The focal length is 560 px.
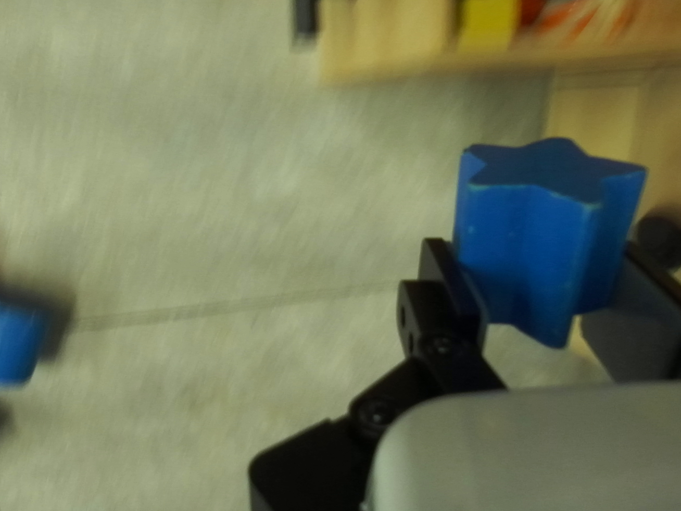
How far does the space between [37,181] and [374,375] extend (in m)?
0.246

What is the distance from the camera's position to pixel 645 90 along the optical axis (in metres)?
0.304

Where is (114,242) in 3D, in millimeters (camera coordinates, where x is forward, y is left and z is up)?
(308, 128, 7)

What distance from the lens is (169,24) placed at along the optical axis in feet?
0.951

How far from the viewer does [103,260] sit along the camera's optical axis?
1.011 ft

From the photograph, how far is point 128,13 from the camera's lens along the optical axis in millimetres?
282

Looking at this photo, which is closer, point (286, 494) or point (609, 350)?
point (286, 494)

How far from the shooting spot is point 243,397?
360mm

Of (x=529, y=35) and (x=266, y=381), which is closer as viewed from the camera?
(x=529, y=35)

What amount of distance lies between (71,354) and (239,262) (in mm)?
111

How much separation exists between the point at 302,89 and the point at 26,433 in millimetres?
260

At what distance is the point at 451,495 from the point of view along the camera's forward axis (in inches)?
2.74

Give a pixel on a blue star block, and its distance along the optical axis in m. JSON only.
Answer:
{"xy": [545, 228], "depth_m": 0.133}

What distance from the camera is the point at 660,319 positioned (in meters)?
0.130

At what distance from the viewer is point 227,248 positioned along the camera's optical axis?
33.1 centimetres

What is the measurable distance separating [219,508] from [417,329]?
0.307 metres

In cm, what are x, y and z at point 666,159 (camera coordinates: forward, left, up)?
(29.5, -16.4, 4.8)

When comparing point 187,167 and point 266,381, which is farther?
point 266,381
